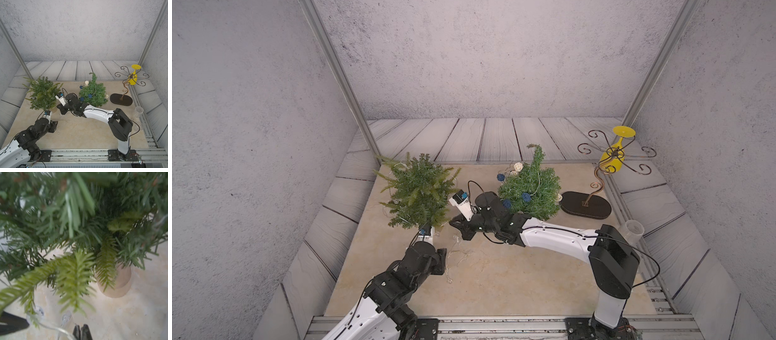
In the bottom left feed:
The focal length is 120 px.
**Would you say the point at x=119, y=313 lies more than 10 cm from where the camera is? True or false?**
true

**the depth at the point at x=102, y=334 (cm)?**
24.4 cm

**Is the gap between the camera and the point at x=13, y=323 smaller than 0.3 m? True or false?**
true

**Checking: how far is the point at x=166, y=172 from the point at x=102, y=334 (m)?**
0.257 m

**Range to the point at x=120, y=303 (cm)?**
26.7 cm

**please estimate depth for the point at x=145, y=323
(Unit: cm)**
23.6 cm

